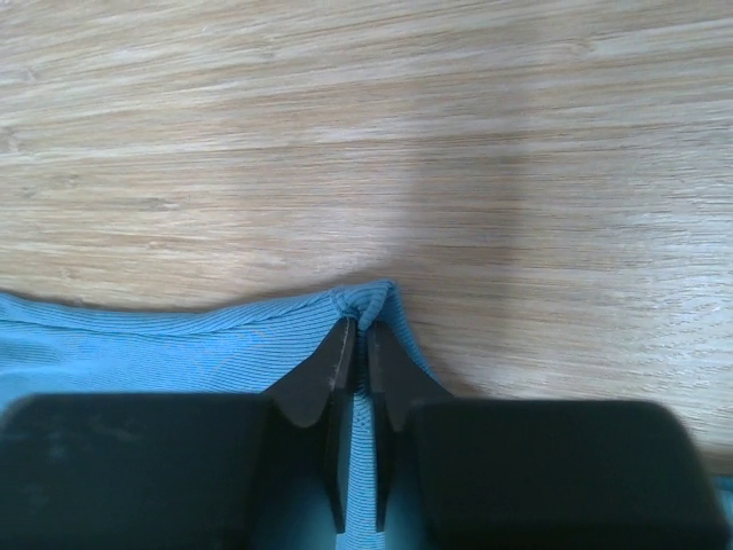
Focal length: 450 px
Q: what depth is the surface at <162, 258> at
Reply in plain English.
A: The estimated depth of the surface at <162, 258> from the camera is 193mm.
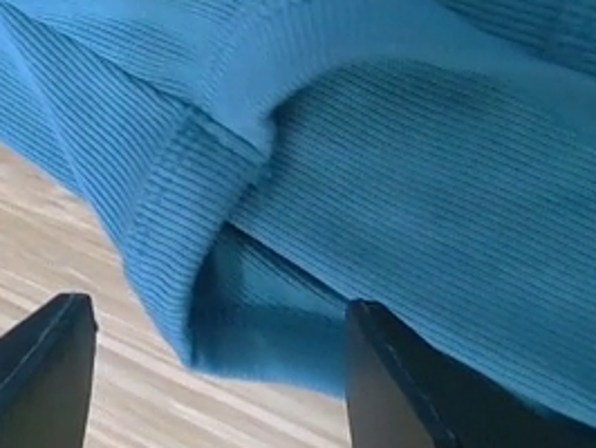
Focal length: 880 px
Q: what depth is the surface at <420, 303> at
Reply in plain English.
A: The estimated depth of the surface at <420, 303> from the camera is 181mm.
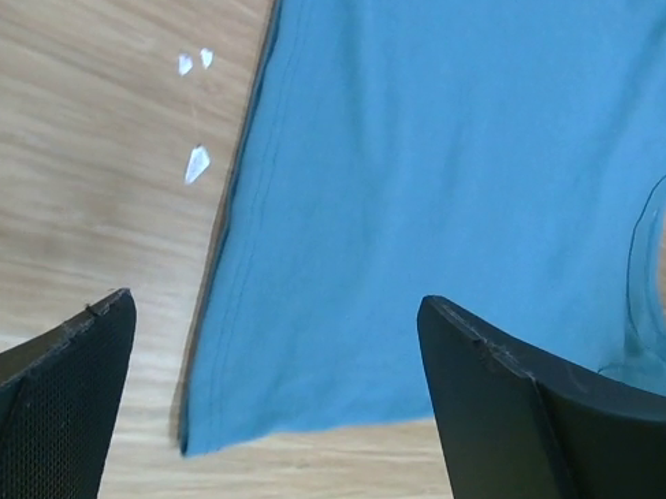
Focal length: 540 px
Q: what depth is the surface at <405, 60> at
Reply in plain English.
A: The estimated depth of the surface at <405, 60> from the camera is 286mm.
